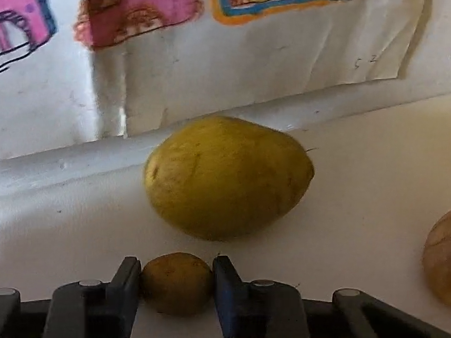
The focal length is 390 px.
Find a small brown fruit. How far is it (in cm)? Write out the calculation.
Pixel: (176, 284)
Opposite edges: (177, 252), (177, 317)
Apparent size = 317 − 252 = 65 px
Physical size ≈ 2.3 cm
Depth = focal length × physical size / apparent size = 390 × 2.3 / 65 = 13.8 cm
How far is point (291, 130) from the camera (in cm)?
22.4
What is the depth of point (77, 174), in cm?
20.0
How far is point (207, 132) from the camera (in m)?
0.15
